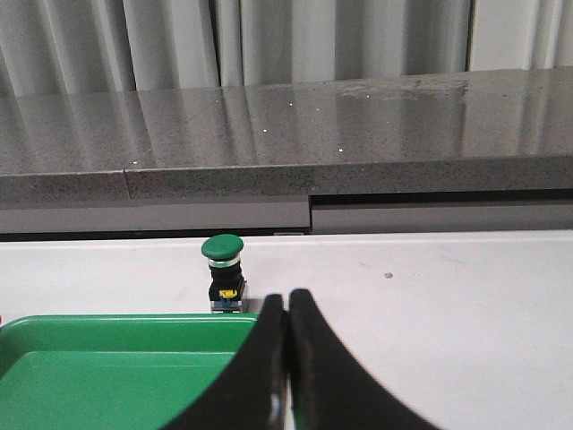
Figure out whether point column 560, row 172 or point column 460, row 64 is nearer the camera.
Looking at point column 460, row 64 and point column 560, row 172, the camera sits closer to point column 560, row 172.
i need the depth for point column 464, row 218
In millimetres, please.
The estimated depth of point column 464, row 218 from the camera is 542 mm.
Say how far point column 560, row 172 is from point column 164, row 73. In millimetres, please.
A straight line from point column 560, row 172 to point column 164, row 73 would be 831 mm long.
I want to know how far point column 87, row 273 is from the camera. In millimetres, please.
The z-distance from the camera to point column 87, row 273 is 521 mm.
Estimate depth: point column 519, row 219. In millimetres, please.
From the lens, point column 519, row 219 is about 534 mm away.
Estimate depth: point column 282, row 27. In millimetres, please.
Point column 282, row 27 is at a depth of 947 mm.
What's the camera's distance to point column 164, row 73, in millimetres?
In camera coordinates, point column 164, row 73 has a depth of 1021 mm.
